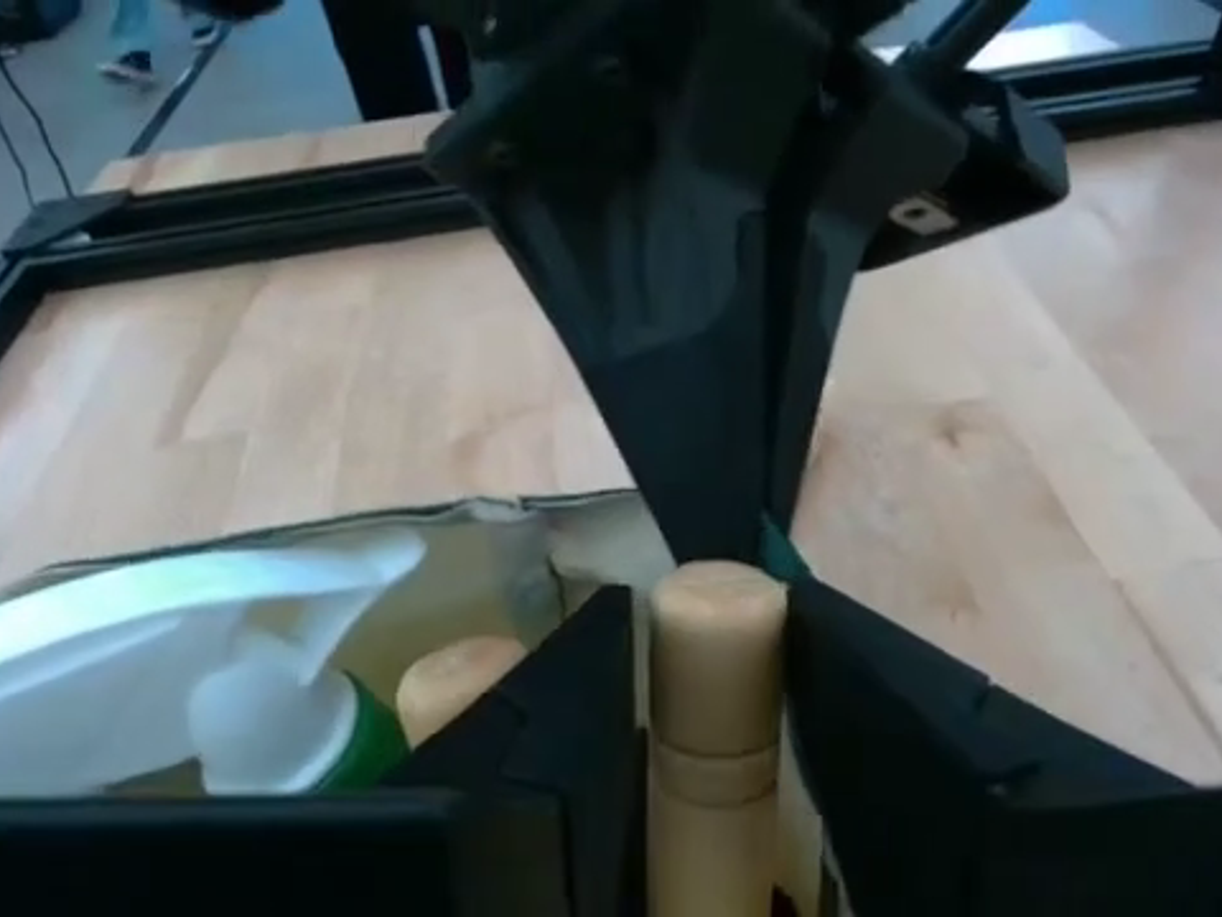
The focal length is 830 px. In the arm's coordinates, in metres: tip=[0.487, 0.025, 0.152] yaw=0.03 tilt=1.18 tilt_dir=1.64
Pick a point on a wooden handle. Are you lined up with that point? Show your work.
Wooden handle: at (714, 676)
Going straight down, the gripper lands at: (701, 610)
Gap right in the picture ≈ 0.001 m
Gap up in the picture ≈ -0.013 m
Picture right, in the arm's axes = (cos(yaw), sin(yaw)) = (cos(0.03), sin(0.03)) = (1.000, 0.030)
Picture up, in the arm's axes = (-sin(yaw), cos(yaw)) = (-0.030, 1.000)
Move = gap right × picture right + gap up × picture up = 0.001 × (1.000, 0.030) + (-0.013) × (-0.030, 1.000) = (0.001, -0.013) m
Target = tip + move = (0.487, 0.025) + (0.001, -0.013) = (0.488, 0.012) m
Distance to move = √(0.001² + (-0.013)²) = 0.013 m
Lined up (within 0.02 m)? 0.013 < 0.02, so yes
